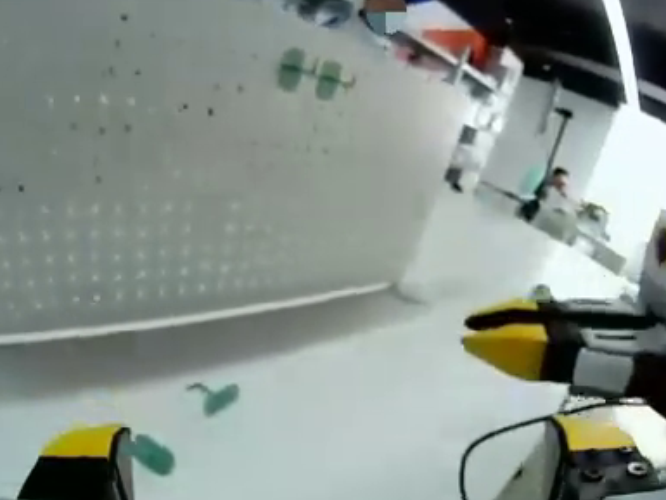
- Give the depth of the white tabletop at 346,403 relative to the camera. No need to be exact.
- 388 millimeters
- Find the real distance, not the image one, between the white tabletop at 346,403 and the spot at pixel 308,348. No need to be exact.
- 97 millimeters
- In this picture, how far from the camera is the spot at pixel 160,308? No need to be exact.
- 398 millimeters
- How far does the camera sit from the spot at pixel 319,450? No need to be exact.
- 320 millimeters
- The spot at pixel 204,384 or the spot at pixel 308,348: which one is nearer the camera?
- the spot at pixel 204,384
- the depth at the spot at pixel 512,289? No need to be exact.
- 854 millimeters
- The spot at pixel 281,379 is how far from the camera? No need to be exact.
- 394 millimeters
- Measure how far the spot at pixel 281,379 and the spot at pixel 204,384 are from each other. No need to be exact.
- 87 millimeters
